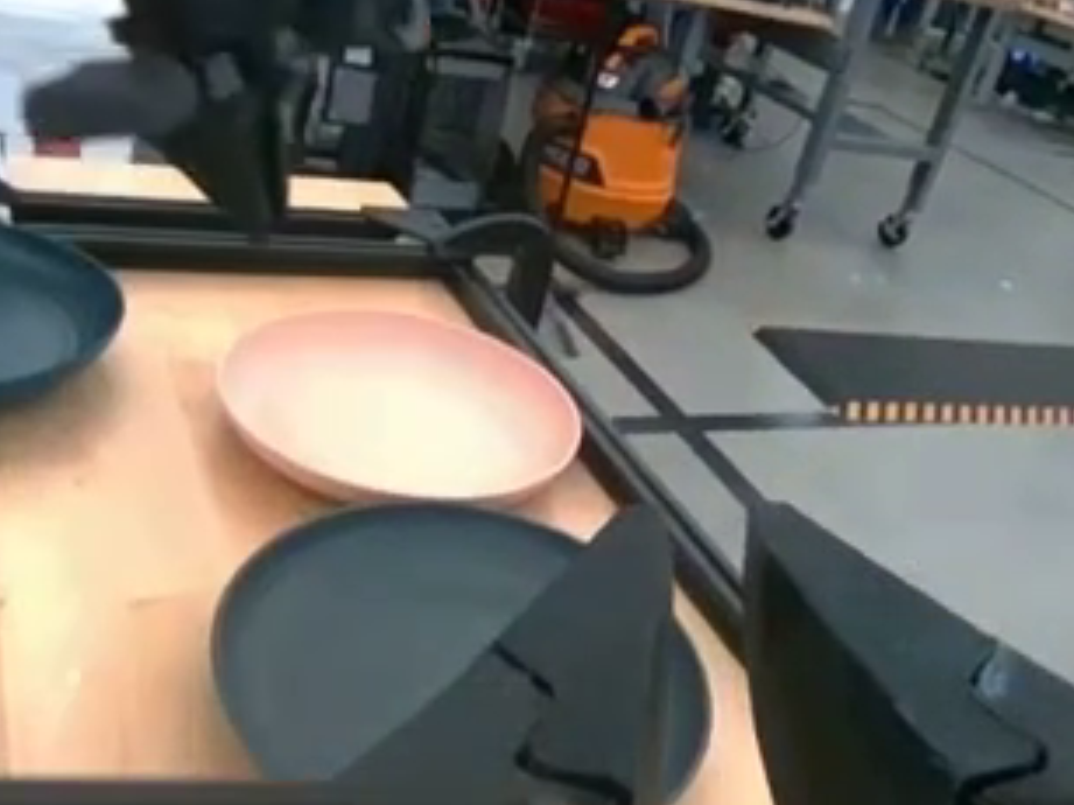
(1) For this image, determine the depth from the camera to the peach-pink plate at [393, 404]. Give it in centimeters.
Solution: Approx. 62 cm
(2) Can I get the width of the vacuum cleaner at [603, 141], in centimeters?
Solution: Approx. 45 cm
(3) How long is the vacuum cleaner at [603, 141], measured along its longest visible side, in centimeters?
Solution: Approx. 65 cm
